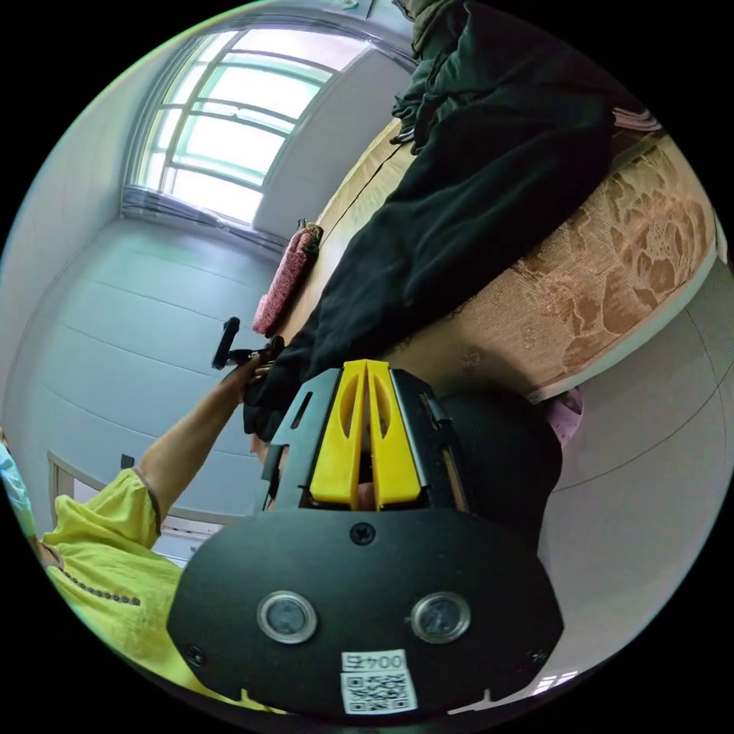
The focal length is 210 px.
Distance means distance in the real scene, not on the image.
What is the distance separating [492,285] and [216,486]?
5.437 ft

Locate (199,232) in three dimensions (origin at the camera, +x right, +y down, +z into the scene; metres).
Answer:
(-1.940, -1.615, 1.670)

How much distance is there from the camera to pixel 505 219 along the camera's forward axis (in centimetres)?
10.9

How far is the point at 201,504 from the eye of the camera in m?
0.96

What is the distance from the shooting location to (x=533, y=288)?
135 millimetres

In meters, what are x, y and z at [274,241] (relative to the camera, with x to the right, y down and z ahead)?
(-1.043, -1.460, 1.983)

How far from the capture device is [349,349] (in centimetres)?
23.0

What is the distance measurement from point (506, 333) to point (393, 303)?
0.11 metres

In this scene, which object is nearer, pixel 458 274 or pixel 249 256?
pixel 458 274

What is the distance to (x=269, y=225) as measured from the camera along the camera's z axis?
1.87m

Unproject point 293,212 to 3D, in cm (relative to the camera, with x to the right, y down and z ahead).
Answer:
(-77.4, -166.1, 177.1)

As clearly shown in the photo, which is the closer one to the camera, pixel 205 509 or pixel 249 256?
pixel 205 509

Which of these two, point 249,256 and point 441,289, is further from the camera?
point 249,256

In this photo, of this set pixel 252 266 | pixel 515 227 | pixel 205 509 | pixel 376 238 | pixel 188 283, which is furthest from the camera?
pixel 252 266

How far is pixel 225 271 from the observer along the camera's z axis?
1771 mm

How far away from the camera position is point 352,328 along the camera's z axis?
0.23 meters

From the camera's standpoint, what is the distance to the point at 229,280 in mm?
1761

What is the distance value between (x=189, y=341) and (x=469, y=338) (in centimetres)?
189.3

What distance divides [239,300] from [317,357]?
6.464ft

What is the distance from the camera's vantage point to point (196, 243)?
1648mm

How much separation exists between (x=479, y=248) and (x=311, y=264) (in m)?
0.83

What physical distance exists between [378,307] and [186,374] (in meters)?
1.69

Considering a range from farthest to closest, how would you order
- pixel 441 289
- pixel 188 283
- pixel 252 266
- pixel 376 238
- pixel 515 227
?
pixel 252 266 → pixel 188 283 → pixel 376 238 → pixel 441 289 → pixel 515 227
